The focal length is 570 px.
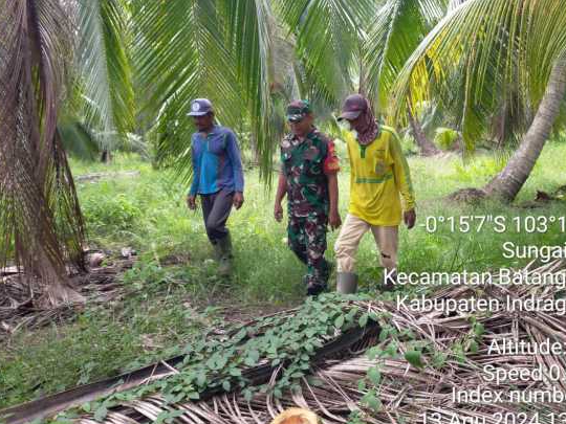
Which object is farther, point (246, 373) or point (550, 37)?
point (550, 37)

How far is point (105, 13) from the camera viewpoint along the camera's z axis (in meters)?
5.07

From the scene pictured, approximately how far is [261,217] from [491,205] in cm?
301

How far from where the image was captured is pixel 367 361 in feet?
9.37

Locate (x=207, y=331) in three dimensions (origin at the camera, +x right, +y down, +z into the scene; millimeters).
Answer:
(-481, 757, 3646)

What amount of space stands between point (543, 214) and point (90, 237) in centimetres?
550

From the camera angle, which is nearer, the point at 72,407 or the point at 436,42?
the point at 72,407

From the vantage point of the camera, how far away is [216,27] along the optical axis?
4.27 meters

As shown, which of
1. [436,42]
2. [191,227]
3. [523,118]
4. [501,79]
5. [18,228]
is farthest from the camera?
[523,118]

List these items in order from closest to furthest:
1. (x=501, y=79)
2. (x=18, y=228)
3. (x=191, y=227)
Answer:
(x=18, y=228), (x=501, y=79), (x=191, y=227)

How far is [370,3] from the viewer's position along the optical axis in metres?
4.57

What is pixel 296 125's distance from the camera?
420cm

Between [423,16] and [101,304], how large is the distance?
473 centimetres

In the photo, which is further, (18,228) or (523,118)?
(523,118)

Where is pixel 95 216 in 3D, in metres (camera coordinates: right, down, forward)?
(-2.65, 0.06, 8.17)

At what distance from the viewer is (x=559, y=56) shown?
12.8 feet

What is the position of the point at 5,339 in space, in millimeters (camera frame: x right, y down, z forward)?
(-1968, 907, 4145)

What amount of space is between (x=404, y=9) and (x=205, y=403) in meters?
5.10

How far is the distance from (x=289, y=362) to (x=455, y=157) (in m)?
12.1

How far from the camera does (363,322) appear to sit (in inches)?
117

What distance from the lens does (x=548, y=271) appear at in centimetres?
342

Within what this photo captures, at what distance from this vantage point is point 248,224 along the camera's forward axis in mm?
7239

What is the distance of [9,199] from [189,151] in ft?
5.72
